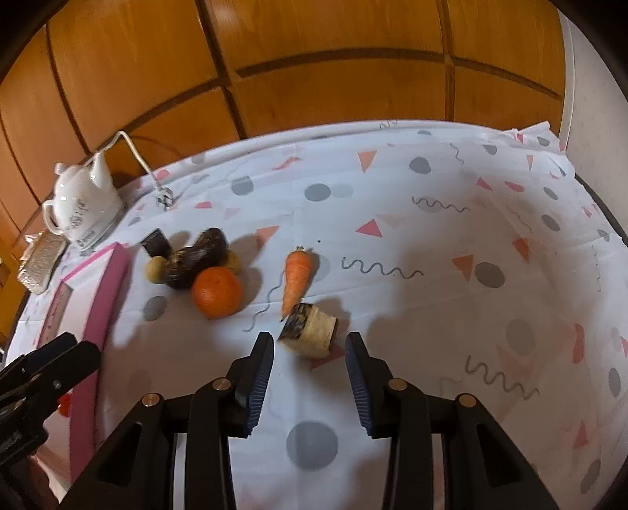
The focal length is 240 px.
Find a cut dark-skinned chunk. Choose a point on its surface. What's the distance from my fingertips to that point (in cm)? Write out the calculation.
Where the fingertips would meet: at (310, 339), depth ≈ 12.9 cm
Cut dark-skinned chunk: at (310, 331), depth ≈ 13.5 cm
Forward = object depth - fingertip depth = 13.5 - 12.9 = 0.6 cm
Right of the fingertips ≈ 0.0 cm
Down from the fingertips ≈ -0.3 cm
Distance = √(forward² + right² + down²) = √(0.6² + 0.0² + (-0.3)²) = 0.7 cm
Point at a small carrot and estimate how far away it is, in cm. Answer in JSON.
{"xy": [297, 277], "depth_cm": 18.6}
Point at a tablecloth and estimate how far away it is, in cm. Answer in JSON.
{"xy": [451, 255], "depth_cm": 18.7}
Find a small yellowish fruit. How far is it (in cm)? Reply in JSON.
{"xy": [156, 270], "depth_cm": 20.9}
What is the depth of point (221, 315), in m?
0.18
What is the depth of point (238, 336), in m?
0.17
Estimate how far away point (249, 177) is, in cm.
28.9
